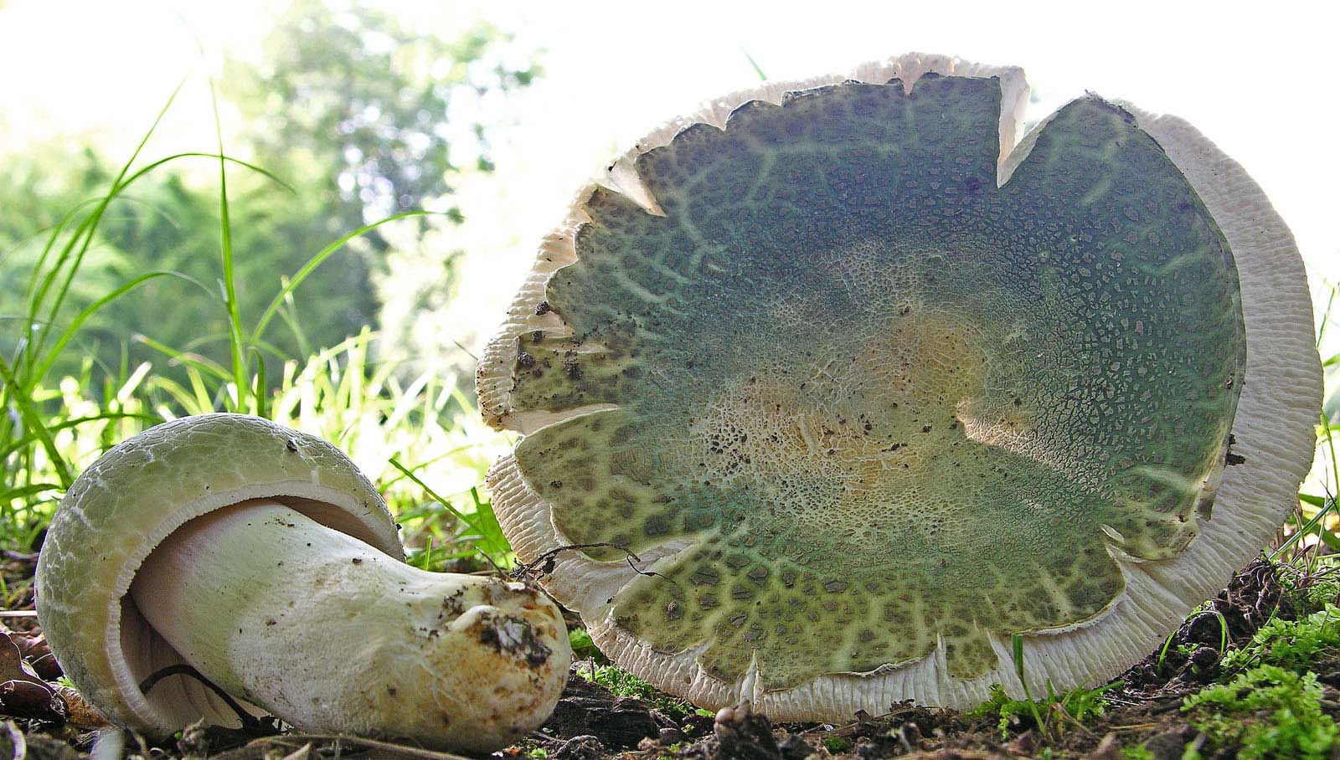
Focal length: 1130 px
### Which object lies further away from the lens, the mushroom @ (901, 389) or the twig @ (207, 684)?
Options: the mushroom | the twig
the mushroom

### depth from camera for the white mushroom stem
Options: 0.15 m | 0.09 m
0.15 m

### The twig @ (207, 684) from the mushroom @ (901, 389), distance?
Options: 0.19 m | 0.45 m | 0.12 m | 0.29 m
0.12 m

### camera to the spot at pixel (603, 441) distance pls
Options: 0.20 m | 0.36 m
0.20 m

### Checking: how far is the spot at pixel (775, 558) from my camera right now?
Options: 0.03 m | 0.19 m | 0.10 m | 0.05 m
0.19 m

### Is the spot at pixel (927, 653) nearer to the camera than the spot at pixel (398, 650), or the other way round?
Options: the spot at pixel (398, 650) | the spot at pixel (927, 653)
the spot at pixel (398, 650)

